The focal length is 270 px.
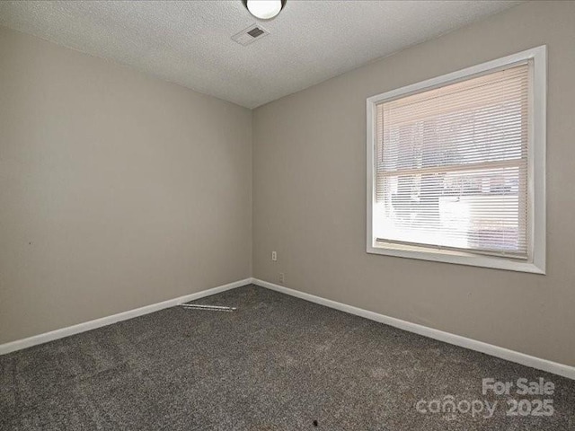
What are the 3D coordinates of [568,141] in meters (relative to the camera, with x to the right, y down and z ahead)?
(1.87, -0.49, 1.79)

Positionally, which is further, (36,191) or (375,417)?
(36,191)

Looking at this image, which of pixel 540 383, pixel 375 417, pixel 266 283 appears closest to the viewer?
pixel 375 417

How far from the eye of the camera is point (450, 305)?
2.31m

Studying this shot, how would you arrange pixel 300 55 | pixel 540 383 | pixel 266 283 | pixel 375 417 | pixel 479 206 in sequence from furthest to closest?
pixel 266 283 → pixel 300 55 → pixel 479 206 → pixel 540 383 → pixel 375 417

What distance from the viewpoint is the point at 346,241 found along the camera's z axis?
9.83 ft

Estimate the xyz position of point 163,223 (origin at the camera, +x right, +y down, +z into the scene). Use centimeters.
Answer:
(-144, 9, 314)

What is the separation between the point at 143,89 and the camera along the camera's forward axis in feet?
9.66

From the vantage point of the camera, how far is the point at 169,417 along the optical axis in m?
1.50

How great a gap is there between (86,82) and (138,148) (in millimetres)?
714

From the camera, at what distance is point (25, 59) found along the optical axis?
7.36 feet

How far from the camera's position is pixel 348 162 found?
9.69 feet

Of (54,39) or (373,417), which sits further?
(54,39)

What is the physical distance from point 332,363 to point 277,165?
250 centimetres

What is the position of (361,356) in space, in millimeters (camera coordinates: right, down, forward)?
(580, 1101, 2113)

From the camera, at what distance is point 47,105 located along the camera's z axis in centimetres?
235

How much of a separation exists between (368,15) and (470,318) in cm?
253

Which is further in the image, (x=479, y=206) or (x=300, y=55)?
(x=300, y=55)

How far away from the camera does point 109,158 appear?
271cm

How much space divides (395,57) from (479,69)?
746 mm

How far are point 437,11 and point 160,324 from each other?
362 cm

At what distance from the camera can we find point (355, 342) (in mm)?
2322

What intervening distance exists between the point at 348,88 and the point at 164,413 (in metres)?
3.17
